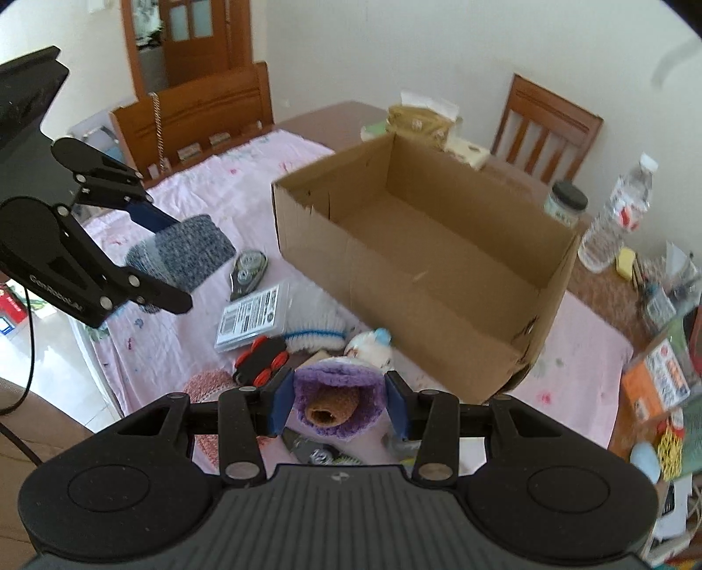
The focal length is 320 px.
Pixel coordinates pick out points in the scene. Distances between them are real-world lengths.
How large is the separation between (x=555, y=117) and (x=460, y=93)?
0.427 metres

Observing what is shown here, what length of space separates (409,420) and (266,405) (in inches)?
1.72

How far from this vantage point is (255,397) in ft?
0.319

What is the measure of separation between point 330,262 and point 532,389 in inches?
10.01

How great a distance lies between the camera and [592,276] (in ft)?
1.370

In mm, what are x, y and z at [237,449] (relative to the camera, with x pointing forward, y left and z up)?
(63, 22, -32)

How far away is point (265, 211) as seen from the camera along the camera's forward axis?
1.473ft

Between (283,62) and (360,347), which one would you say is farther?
(283,62)

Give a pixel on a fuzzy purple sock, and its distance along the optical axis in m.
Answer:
[336,406], 0.125 m

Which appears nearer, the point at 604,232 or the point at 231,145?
the point at 604,232

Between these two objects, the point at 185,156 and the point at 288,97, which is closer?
the point at 185,156

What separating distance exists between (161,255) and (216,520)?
0.591 ft

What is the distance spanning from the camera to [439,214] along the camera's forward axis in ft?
1.449

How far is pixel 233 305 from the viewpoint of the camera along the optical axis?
0.328 m

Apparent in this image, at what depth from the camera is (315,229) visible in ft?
0.970

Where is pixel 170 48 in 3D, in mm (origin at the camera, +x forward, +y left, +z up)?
(1673, 1293, 1924)

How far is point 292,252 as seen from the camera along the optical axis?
1.205ft

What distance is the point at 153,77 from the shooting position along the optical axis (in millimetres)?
1871
